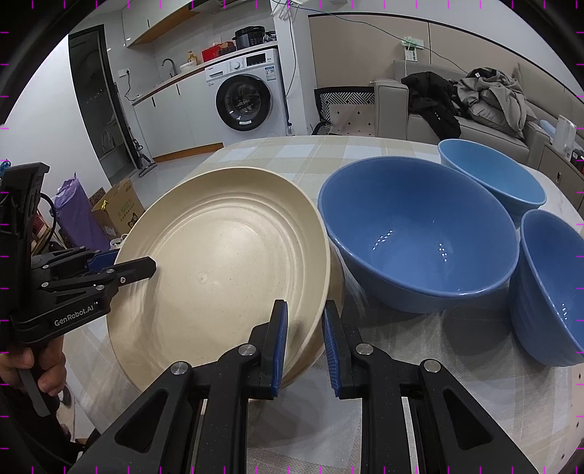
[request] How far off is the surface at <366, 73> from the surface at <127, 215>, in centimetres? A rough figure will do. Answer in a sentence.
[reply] The actual distance between the surface at <127, 215> and the surface at <366, 73> is close to 238 centimeters.
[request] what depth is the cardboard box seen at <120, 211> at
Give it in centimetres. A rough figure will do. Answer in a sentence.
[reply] The cardboard box seen at <120, 211> appears at a camera distance of 112 centimeters.
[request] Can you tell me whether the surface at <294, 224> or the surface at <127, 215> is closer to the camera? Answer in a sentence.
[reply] Of the surface at <294, 224> and the surface at <127, 215>, the one in front from the camera's view is the surface at <294, 224>.
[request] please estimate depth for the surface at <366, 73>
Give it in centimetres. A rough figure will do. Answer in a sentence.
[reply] Relative to the camera, the surface at <366, 73> sits at a depth of 157 centimeters.
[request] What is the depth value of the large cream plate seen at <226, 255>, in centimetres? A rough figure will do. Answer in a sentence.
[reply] The depth of the large cream plate seen at <226, 255> is 17 centimeters.
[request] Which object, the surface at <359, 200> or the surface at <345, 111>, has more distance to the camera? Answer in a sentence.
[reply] Comparing the surface at <345, 111> and the surface at <359, 200>, the more distant object is the surface at <345, 111>.
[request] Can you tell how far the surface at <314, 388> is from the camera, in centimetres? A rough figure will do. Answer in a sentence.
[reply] The surface at <314, 388> appears at a camera distance of 16 centimeters.
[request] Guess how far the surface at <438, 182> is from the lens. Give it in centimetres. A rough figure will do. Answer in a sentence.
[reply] The surface at <438, 182> lies at roughly 21 centimeters from the camera.
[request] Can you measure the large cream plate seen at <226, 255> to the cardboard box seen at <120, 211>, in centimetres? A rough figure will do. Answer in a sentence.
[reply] Measured point to point, the large cream plate seen at <226, 255> and the cardboard box seen at <120, 211> are 152 centimeters apart.
